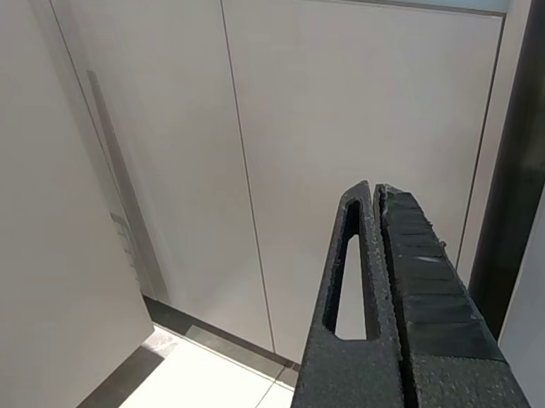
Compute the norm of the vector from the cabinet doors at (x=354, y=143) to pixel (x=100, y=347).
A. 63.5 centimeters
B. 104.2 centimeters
A

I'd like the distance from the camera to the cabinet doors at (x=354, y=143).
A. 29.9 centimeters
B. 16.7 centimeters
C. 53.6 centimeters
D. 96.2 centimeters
C

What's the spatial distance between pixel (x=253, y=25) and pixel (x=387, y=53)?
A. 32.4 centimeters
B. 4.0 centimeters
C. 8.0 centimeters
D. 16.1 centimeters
D

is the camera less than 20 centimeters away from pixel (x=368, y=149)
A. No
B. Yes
A

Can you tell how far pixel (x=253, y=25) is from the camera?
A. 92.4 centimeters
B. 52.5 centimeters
B

